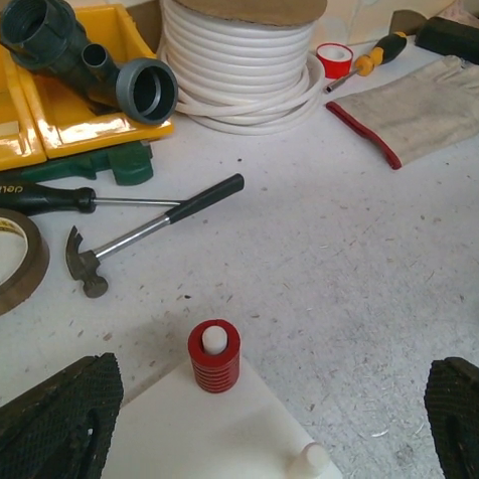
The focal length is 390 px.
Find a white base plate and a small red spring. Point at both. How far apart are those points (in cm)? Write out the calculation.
White base plate: pixel (198, 434), depth ~ 23.9 cm
Small red spring: pixel (213, 356), depth ~ 21.5 cm
Offset in the image plane ~ 5.7 cm
Depth offset = 23.9 - 21.5 = 2.4 cm
Total distance = sqrt(offset in the image plane**2 + depth offset**2) = sqrt(5.7**2 + 2.4**2) = 6.2 cm
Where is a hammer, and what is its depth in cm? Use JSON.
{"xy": [148, 232], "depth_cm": 34.3}
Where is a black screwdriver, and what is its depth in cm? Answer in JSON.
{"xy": [37, 197], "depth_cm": 33.1}
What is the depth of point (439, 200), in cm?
40.1
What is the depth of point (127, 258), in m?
0.328
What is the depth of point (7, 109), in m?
0.420
